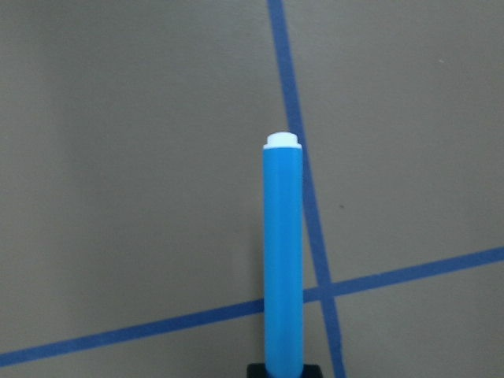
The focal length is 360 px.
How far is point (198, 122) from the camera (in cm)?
24.7
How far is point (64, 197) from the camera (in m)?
0.251
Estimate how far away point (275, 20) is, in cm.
24.4
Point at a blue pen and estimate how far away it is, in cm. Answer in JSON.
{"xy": [282, 153], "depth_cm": 15.2}
